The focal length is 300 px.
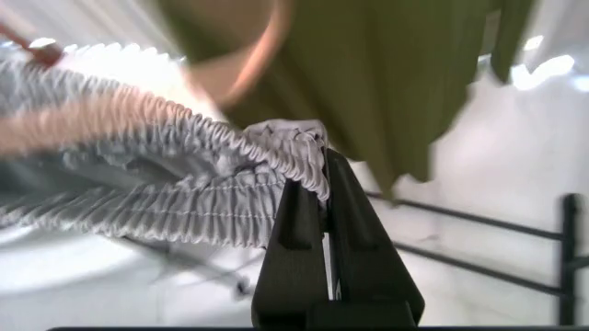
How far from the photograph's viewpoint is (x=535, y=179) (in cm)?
89.0

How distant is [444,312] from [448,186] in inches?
14.85

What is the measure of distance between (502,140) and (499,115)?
0.316 ft

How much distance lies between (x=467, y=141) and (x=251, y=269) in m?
0.860

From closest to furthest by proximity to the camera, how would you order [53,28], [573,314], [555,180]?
[573,314], [555,180], [53,28]

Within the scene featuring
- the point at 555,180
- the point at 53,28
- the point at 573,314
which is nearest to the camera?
the point at 573,314

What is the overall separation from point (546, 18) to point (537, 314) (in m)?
0.819

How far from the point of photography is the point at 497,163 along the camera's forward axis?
943mm

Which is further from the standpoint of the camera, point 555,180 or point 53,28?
point 53,28

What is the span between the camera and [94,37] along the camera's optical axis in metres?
1.963

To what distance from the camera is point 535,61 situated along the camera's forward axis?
96.1 cm

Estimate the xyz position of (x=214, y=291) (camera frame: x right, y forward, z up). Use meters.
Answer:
(-0.276, 1.036, -0.445)

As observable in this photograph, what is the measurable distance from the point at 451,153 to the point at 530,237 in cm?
33.0

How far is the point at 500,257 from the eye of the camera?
2.693 ft

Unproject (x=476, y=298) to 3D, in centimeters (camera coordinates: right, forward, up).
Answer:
(49.7, 80.0, -36.4)

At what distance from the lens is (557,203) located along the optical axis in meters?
0.844

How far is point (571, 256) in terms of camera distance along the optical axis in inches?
30.51

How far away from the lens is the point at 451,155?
39.18 inches

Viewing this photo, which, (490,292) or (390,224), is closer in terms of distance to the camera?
(490,292)

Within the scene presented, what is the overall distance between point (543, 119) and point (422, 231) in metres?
0.556

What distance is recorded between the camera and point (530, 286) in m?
0.774

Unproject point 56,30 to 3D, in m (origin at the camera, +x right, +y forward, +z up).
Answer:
(-1.680, 2.070, 0.952)

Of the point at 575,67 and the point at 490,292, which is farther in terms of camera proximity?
the point at 575,67
